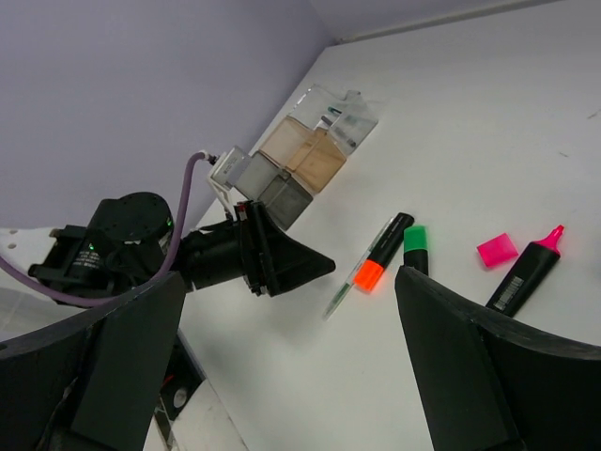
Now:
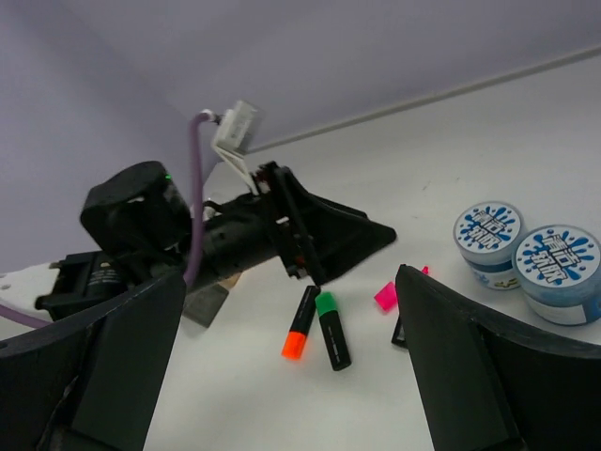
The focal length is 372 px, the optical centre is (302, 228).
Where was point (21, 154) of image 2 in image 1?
[127, 17]
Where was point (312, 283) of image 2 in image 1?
[405, 210]
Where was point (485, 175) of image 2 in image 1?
out of view
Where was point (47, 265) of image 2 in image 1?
moved
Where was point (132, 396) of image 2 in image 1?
on the gripper
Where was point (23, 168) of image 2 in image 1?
[129, 33]
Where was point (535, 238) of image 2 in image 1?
out of view
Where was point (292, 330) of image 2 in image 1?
[370, 258]
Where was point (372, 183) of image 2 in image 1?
[514, 98]
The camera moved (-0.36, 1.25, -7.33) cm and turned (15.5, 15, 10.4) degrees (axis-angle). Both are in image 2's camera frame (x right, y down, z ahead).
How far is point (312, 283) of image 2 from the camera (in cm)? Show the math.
Same point in image 1: (405, 210)
Lens distortion: small
With the camera's turn undone = (405, 210) rotated by (-15.5, -15, -10.4) degrees = (310, 301)
Disparity in y = 301 - 283 = 18 px
Pixels from centre = 301 - 228 = 73 px
Depth = (focal length · move down - pixels from centre · move ahead) / disparity = (372 · 1.25 - 73 · (-7.33)) / 18 = (465 - (-535.09)) / 18 = 1000.09 / 18 = 55.6 cm
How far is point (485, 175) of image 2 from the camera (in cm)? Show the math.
Same point in image 1: out of view, so can't triangulate
Depth by eye ≈ 47.4 cm
